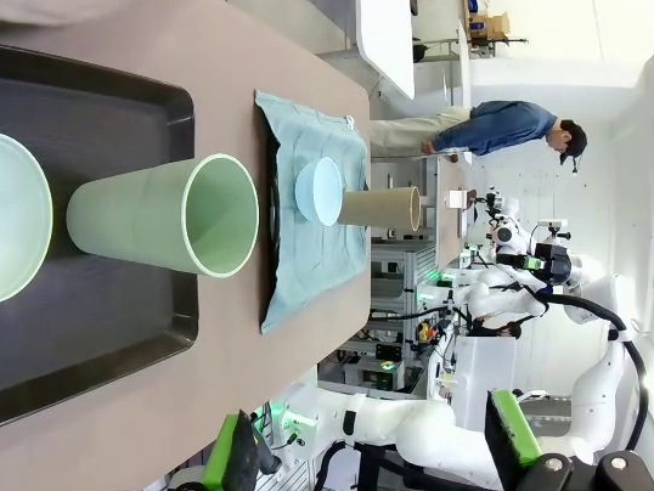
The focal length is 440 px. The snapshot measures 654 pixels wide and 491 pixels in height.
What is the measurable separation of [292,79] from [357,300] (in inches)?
26.34

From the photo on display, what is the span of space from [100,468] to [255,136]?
0.56 m

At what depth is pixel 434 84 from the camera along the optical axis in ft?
16.10

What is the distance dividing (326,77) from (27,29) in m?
0.78

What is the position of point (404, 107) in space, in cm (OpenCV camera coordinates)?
(91.3, -165.0, 504.1)

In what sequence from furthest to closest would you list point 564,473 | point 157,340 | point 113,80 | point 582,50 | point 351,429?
point 582,50 > point 351,429 > point 157,340 > point 113,80 > point 564,473

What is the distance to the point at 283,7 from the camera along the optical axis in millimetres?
2601

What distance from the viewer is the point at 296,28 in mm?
2792

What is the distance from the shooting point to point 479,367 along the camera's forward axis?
271.7 centimetres

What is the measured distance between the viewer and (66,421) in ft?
1.22

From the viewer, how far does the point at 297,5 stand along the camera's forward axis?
109.15 inches

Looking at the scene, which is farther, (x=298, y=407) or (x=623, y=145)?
(x=623, y=145)

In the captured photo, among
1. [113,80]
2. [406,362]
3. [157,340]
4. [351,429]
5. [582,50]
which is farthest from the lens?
[582,50]

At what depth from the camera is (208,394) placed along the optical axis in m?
0.63

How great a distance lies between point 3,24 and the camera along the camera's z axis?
10.75 inches

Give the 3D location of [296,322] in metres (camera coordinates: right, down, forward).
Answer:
(-0.066, 0.163, 0.922)

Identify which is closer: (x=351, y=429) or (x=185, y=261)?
(x=185, y=261)

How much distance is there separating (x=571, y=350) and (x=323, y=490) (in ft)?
16.06

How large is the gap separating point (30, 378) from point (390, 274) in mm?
2884

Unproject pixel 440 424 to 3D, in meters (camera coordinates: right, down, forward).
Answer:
(0.265, 0.421, 0.953)

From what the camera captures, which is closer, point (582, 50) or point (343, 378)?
point (343, 378)

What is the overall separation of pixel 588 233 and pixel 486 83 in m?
2.37

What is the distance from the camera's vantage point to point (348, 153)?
94.9 cm
